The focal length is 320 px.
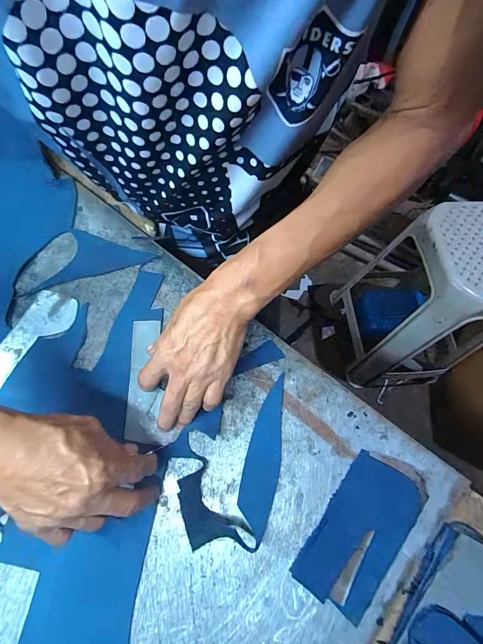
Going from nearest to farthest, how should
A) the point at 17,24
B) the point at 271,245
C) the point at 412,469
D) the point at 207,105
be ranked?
the point at 17,24, the point at 207,105, the point at 271,245, the point at 412,469

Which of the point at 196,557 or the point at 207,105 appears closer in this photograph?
the point at 207,105

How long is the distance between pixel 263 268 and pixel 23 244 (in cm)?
34.0

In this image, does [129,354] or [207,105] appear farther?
[129,354]

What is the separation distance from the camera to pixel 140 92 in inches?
8.36

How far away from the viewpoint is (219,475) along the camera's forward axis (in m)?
0.336

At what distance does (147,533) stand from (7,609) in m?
0.136

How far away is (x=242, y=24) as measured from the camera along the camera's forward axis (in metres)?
0.187

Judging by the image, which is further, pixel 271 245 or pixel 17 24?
pixel 271 245

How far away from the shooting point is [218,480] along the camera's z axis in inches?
13.18

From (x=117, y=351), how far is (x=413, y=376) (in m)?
1.273

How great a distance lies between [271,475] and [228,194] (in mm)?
301

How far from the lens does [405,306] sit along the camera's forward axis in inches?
51.29

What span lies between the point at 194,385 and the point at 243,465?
0.358ft

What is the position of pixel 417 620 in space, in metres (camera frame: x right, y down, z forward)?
(0.157, 0.266, 0.285)

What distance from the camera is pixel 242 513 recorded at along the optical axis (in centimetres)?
32.1

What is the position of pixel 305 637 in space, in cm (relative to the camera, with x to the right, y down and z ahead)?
(5.8, 28.5, 28.9)

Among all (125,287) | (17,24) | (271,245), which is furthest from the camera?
(125,287)

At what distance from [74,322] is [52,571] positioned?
0.252 metres

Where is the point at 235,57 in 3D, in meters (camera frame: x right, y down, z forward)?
(-0.004, -0.170, 0.206)

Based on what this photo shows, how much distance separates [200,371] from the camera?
0.295 m

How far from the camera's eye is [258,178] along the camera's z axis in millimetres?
308

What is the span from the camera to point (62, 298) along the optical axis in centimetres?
39.5
